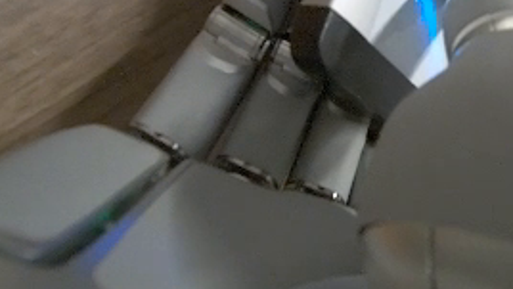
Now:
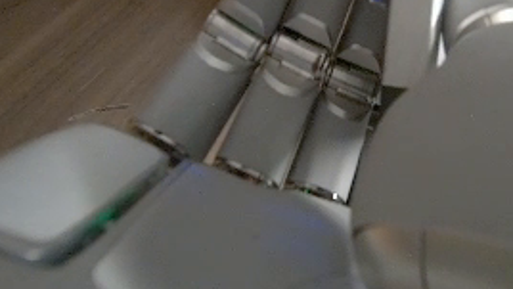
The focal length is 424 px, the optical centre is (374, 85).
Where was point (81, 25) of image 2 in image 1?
hidden
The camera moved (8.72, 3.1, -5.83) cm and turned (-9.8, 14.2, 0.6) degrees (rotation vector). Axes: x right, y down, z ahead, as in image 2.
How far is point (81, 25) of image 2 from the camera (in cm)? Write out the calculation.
In image 1: hidden, so can't triangulate
Depth by eye: about 24.7 cm
